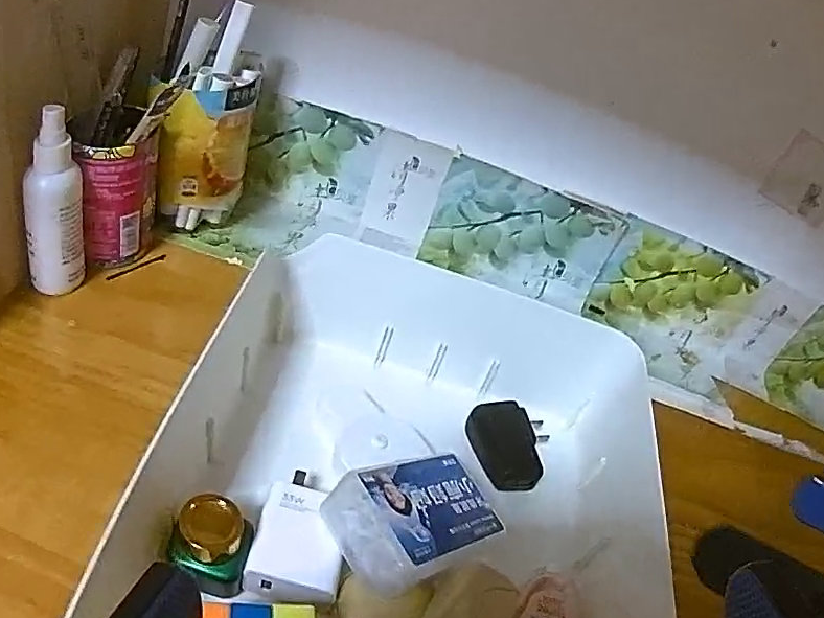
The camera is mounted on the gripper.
Is the black plug wider than 10 cm across? Return a boolean. False
To end up at the black plug, should the white tray @ 324,325 be nudged left or right? right
Which direction must the white bottle be moved, horizontally, to be centred in the photograph? right
Image question: is the white tray @ 324,325 up or down from the white bottle? down
Assuming the white tray @ 324,325 stays put, should the black plug be carried down or up in the picture to reach it? up
